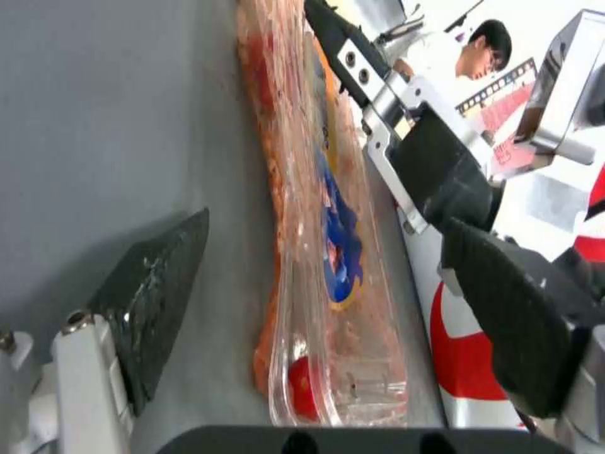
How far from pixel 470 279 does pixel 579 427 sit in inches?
1.69

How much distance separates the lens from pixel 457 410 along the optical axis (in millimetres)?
302

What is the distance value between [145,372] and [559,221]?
148mm

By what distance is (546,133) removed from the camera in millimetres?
122

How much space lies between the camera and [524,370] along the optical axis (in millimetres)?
83

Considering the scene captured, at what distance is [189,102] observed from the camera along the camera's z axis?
0.465 feet

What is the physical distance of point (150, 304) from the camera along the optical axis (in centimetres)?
8.2

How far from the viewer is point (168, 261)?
0.09 m

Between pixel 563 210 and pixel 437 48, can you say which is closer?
pixel 563 210

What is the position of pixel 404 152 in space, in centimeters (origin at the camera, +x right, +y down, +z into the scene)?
(4.4, -2.5, 13.3)

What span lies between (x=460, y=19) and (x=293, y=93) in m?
3.60

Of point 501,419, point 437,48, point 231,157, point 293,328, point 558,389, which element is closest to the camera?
point 558,389

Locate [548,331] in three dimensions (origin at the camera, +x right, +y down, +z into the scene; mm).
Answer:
(61, 19, 75)

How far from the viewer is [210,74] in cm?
16.2

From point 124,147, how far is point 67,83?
21 mm

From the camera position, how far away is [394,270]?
12.34 inches

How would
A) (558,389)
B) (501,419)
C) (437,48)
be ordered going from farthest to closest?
1. (437,48)
2. (501,419)
3. (558,389)

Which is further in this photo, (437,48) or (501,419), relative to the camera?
(437,48)

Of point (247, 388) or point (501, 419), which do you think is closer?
point (247, 388)

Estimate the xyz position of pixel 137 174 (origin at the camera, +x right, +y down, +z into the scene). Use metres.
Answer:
(-0.059, -0.014, 0.109)

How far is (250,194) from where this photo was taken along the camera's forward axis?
0.16 m

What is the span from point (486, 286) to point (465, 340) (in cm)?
23.8

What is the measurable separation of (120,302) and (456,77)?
2.40 metres
